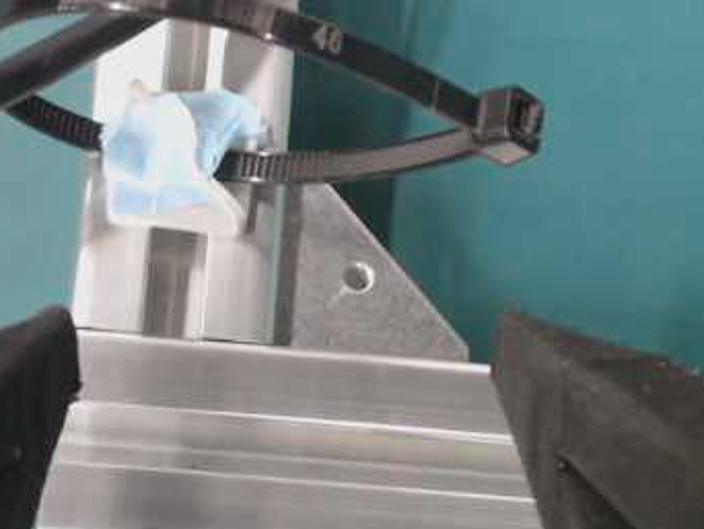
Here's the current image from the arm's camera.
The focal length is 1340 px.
1. Say the depth of the spot at (206, 239).
approximately 19.3cm
2. Quick one: the spot at (396, 293) or the spot at (552, 383), which is farther out from the camera?
the spot at (396, 293)
3. Calculate the distance from the spot at (396, 293) to the spot at (392, 365).
approximately 1.2cm
4. The spot at (270, 330) — depth?
approximately 19.4cm
5. The spot at (392, 365) — depth?
approximately 19.2cm
6. If I drew a straight line from the spot at (270, 330) to the spot at (206, 239), how long would it be?
approximately 1.6cm
7. Estimate the distance that separates the spot at (552, 383) and the spot at (293, 394).
approximately 6.4cm
8. If I'm looking through this camera, how far away is the spot at (169, 451)?
approximately 18.7cm
